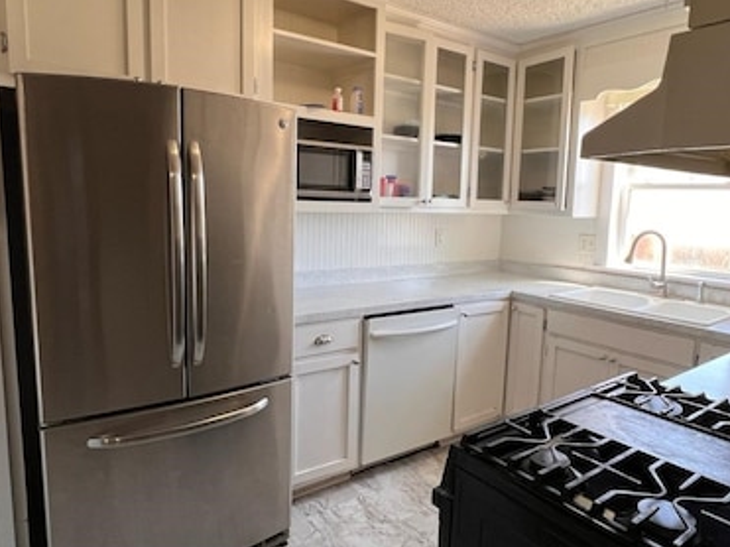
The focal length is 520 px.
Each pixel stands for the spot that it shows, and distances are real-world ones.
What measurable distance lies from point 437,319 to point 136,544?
1.60 metres

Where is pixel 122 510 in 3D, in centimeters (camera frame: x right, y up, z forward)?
(-81, -79, 179)

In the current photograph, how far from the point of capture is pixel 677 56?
625 millimetres

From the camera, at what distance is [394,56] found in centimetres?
290

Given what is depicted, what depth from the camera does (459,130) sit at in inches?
124

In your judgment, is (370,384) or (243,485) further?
(370,384)

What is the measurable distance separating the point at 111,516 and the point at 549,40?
10.7 feet

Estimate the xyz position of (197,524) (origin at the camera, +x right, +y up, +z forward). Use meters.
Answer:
(-0.61, -0.92, 1.94)

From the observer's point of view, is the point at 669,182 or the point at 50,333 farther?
the point at 669,182

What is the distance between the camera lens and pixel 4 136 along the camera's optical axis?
1767mm

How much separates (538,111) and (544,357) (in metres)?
1.58

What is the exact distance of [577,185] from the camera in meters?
3.01

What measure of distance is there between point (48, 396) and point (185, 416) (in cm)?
42

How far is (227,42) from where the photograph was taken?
2126mm

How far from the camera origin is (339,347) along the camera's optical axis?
7.83 feet

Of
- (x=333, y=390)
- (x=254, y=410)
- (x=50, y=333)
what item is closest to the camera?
(x=50, y=333)

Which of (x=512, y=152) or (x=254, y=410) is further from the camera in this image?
(x=512, y=152)

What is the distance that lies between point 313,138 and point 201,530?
5.55 ft

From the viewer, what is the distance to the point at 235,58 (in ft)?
7.05

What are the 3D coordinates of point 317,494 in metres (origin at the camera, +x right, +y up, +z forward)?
(-0.22, -1.07, 2.55)

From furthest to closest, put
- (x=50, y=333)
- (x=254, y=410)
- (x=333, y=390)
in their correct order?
(x=333, y=390) > (x=254, y=410) > (x=50, y=333)

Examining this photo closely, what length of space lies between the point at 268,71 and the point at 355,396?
152 cm

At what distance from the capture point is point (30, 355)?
6.00ft
